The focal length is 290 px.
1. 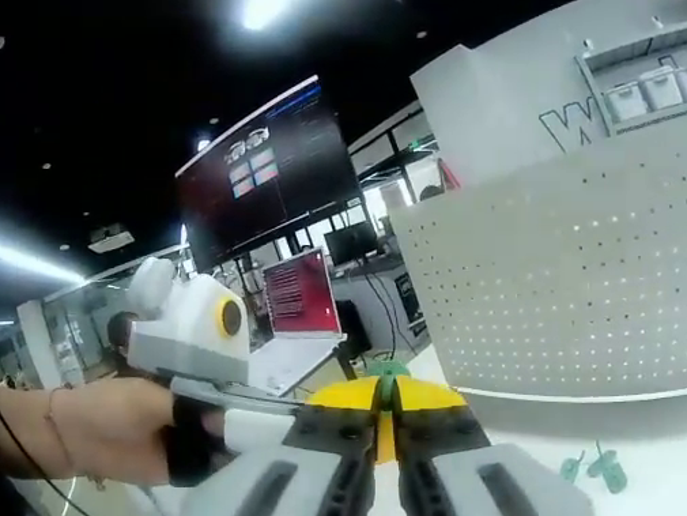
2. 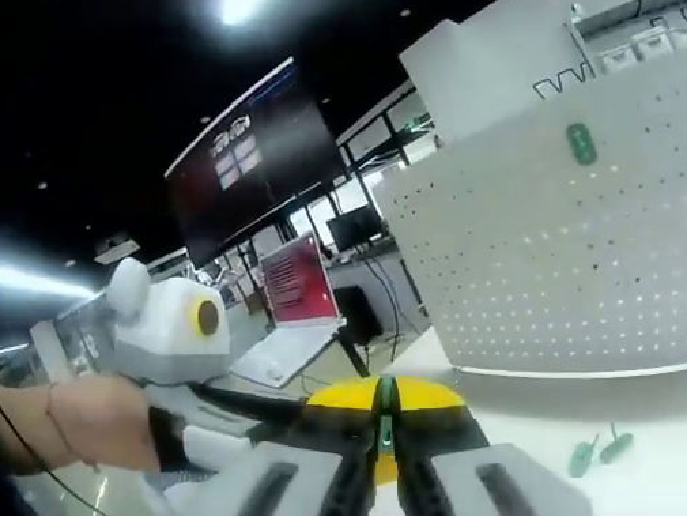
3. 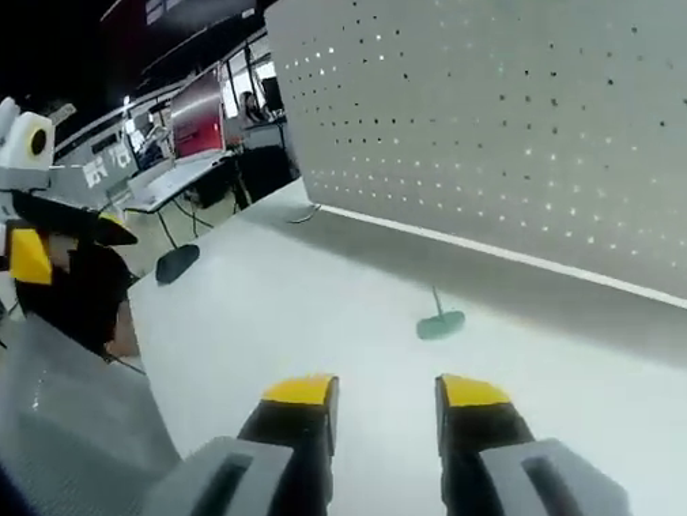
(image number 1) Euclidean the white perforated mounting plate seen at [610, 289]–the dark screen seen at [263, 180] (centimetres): 76.0
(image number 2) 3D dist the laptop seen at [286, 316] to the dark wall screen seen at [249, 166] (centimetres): 47.6
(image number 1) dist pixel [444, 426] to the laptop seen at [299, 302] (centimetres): 80.3
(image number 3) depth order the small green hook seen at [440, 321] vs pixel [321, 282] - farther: pixel [321, 282]
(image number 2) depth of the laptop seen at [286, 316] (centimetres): 90.9
